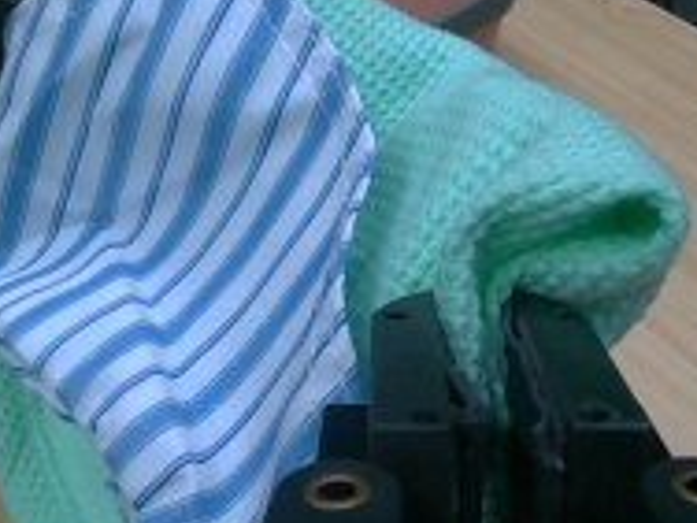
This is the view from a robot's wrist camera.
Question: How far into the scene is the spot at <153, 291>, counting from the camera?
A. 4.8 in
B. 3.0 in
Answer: A. 4.8 in

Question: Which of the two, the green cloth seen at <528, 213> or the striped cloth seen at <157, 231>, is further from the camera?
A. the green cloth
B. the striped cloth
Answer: B. the striped cloth

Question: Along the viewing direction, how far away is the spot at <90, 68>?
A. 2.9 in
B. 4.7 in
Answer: B. 4.7 in

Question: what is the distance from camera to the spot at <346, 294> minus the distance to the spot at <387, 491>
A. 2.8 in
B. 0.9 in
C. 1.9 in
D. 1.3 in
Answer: C. 1.9 in

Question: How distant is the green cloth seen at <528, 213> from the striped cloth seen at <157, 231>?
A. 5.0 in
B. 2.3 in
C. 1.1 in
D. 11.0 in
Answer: B. 2.3 in

